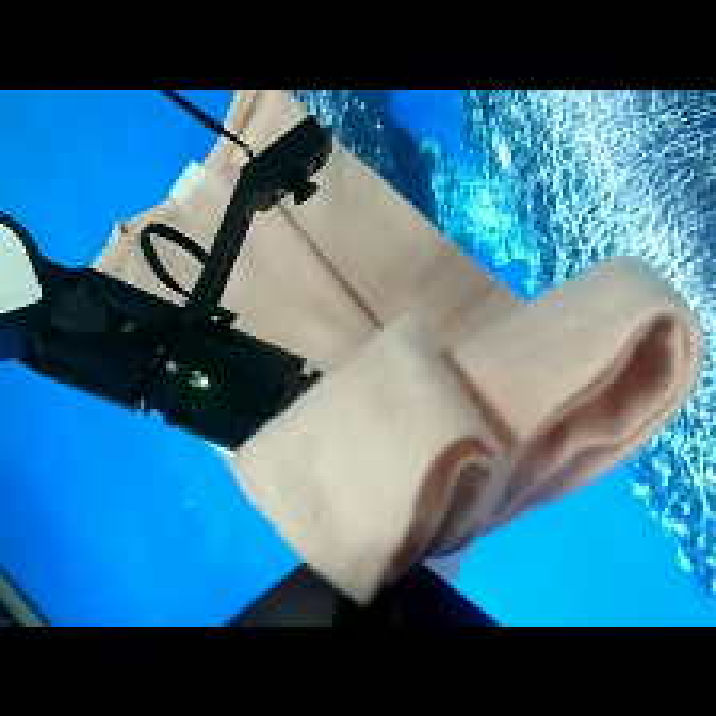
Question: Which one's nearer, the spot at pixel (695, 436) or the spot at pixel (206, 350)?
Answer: The spot at pixel (206, 350).

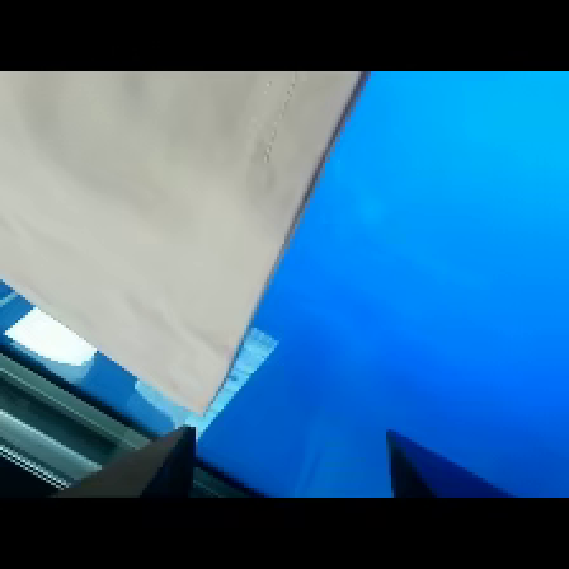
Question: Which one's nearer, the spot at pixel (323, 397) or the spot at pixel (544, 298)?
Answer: The spot at pixel (544, 298).

